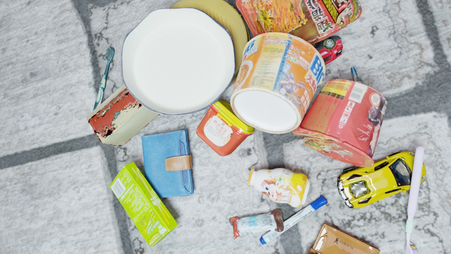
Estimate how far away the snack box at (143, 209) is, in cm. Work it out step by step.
Edges: (118, 172), (164, 236)
Physical size parallel to the image plane: about 15.8 cm
Size in pixels = sqrt((164 - 118)^2 + (236 - 172)^2) = 79 px
Focal length: about 320 px
Depth = focal length * physical size / size in pixels = 320 * 15.8 / 79 = 64.0 cm
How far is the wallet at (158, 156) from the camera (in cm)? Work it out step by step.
Edges: (164, 132), (170, 196)
Physical size parallel to the image plane: about 13.1 cm
Size in pixels = sqrt((170 - 164)^2 + (196 - 132)^2) = 64 px
Depth = focal length * physical size / size in pixels = 320 * 13.1 / 64 = 65.5 cm
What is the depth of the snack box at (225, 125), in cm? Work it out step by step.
Edges: (207, 110), (241, 143)
Physical size parallel to the image plane: about 9.0 cm
Size in pixels = sqrt((241 - 207)^2 + (143 - 110)^2) = 47 px
Depth = focal length * physical size / size in pixels = 320 * 9.0 / 47 = 61.3 cm
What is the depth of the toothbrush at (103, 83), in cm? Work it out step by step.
Edges: (110, 46), (94, 110)
Physical size parallel to the image plane: about 14.4 cm
Size in pixels = sqrt((110 - 94)^2 + (110 - 46)^2) = 66 px
Depth = focal length * physical size / size in pixels = 320 * 14.4 / 66 = 69.8 cm
